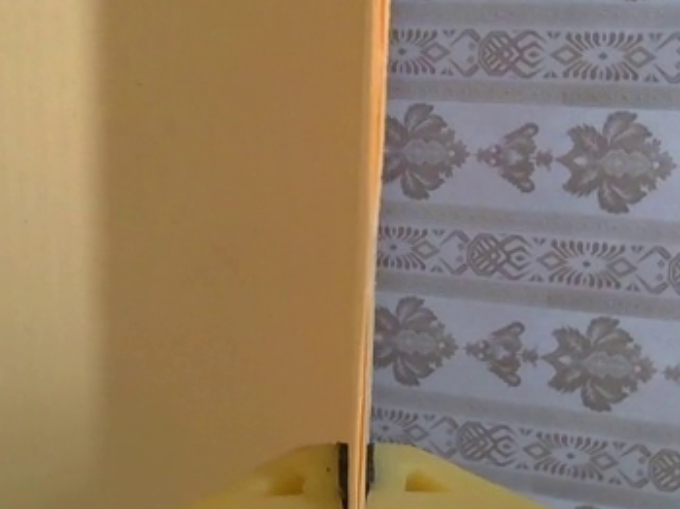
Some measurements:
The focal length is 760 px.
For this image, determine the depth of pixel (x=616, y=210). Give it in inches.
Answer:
approximately 20.2 in
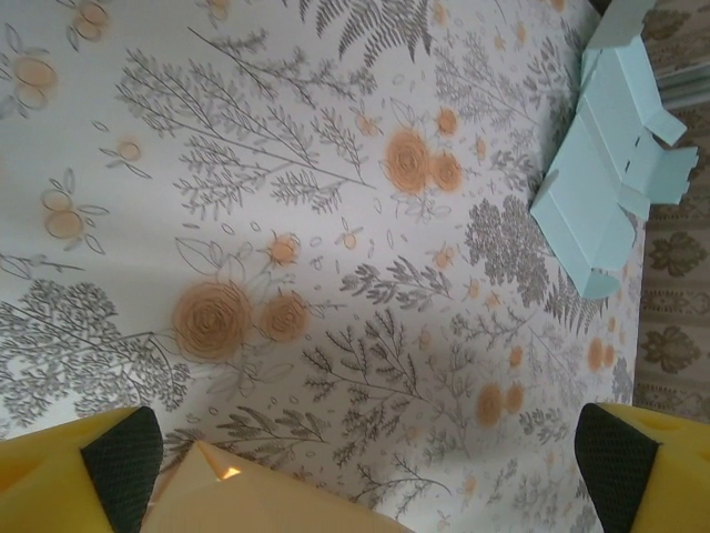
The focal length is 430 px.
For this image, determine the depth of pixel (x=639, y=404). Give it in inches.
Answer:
approximately 25.1 in
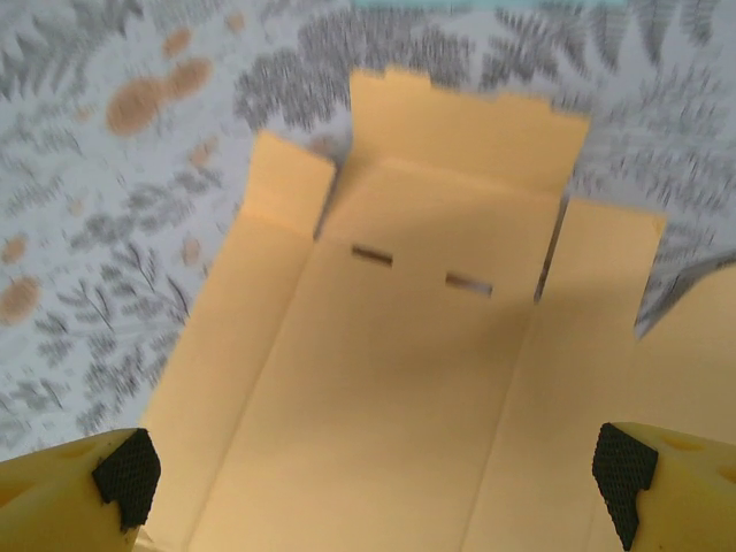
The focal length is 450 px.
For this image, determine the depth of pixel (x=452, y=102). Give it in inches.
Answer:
approximately 7.3 in
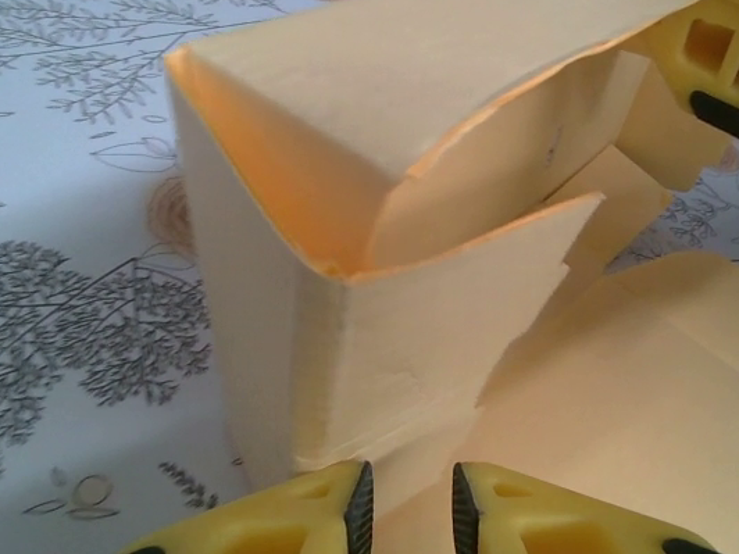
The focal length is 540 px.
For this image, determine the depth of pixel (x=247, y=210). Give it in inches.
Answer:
approximately 2.7 in
